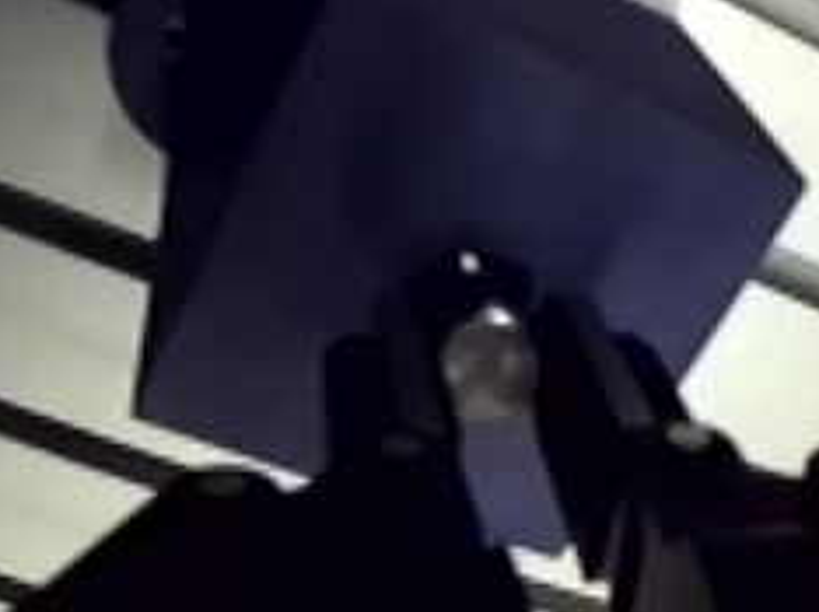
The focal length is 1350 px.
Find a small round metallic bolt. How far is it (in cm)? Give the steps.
Position in the image: (488, 365)
Edges: (490, 306), (490, 421)
Span in the image = 421 − 306 = 115 px
Actual span ≈ 1.5 cm
Distance = focal length × actual span / span in the image = 1350 × 1.5 / 115 = 17.6 cm
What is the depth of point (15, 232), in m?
0.267
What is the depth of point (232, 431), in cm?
19.7
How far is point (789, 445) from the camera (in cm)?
28.7
